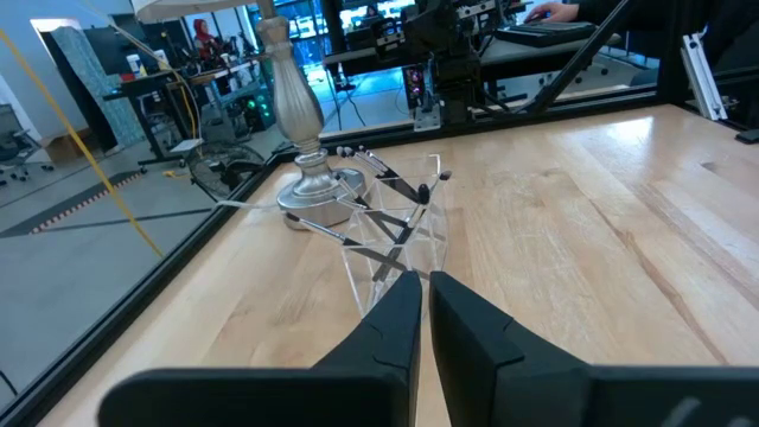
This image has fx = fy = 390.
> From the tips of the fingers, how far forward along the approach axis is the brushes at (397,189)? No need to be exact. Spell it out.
twenty-eight centimetres
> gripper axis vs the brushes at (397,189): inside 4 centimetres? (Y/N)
N
